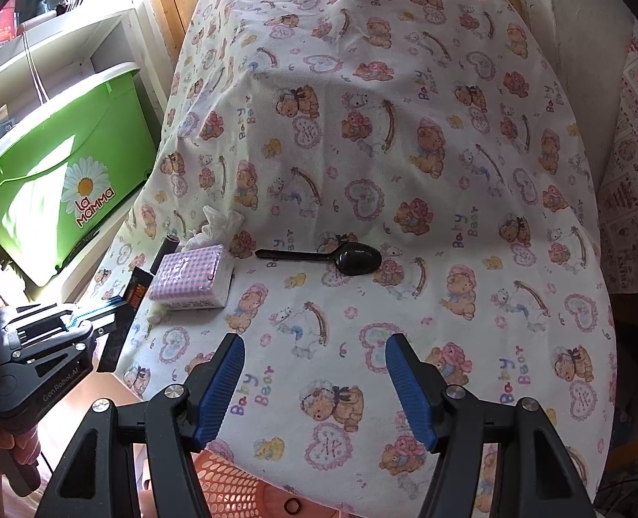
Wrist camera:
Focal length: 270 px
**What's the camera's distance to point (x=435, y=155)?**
About 18.5 cm.

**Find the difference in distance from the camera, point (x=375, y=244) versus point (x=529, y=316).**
About 7.6 cm.

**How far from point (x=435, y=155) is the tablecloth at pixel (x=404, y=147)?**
About 2.5 cm.

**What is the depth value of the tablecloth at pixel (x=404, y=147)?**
About 18.9 cm.

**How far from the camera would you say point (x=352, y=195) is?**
About 22.6 cm.

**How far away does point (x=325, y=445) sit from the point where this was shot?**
About 12.6 cm.

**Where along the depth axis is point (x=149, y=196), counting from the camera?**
About 28.6 cm.

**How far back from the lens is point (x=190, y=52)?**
About 31.2 cm.

